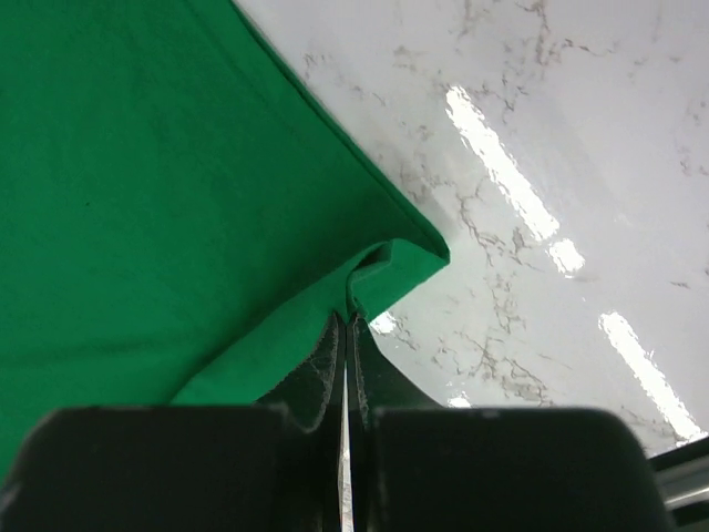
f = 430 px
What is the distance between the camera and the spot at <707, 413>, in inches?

9.6 inches

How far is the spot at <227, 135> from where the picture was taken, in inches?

7.9 inches

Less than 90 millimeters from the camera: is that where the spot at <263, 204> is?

no

